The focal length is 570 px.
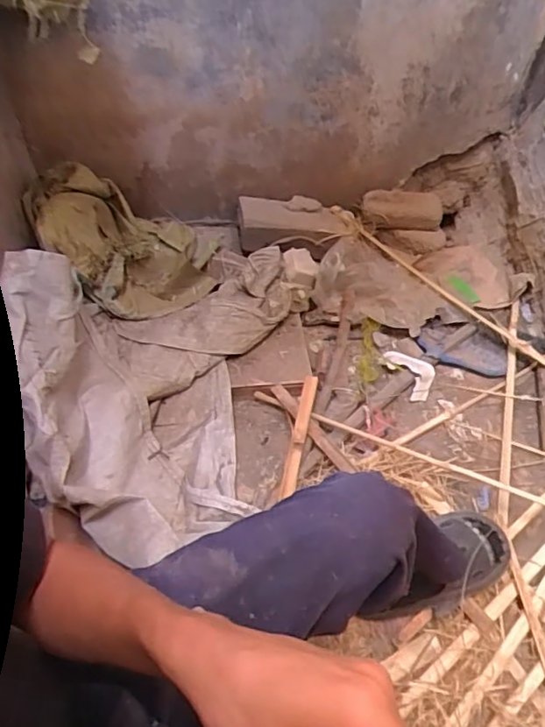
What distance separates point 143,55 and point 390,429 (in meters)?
1.000

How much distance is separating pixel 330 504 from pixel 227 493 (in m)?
0.610

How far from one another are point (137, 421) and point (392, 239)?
2.705 ft

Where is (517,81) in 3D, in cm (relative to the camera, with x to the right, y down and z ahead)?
(57.3, -66.2, 133.2)

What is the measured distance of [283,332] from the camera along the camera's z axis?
4.354ft

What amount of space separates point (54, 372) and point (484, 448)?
86.2 cm

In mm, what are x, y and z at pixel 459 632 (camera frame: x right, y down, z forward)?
(308, 443, 935)

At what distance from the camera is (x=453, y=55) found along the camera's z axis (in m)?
1.297

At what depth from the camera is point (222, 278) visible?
1.427 m

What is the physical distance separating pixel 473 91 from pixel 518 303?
519 millimetres

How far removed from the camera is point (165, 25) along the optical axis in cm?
124.1

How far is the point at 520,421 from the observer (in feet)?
4.004

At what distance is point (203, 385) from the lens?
1231 mm

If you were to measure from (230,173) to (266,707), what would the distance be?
1.398 metres

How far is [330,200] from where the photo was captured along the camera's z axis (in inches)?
60.72

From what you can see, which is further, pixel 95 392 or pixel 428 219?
pixel 428 219

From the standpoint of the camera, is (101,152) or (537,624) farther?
(101,152)

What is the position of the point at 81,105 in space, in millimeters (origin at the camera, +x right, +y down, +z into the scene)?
(-452, -612, 1350)

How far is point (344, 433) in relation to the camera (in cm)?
117.1

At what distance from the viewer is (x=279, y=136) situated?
140.9cm

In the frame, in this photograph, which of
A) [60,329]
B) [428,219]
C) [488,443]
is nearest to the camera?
[60,329]

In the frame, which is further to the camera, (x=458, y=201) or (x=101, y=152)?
(x=458, y=201)

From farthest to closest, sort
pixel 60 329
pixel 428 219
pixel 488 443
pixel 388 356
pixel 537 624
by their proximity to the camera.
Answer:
pixel 428 219 → pixel 388 356 → pixel 488 443 → pixel 60 329 → pixel 537 624
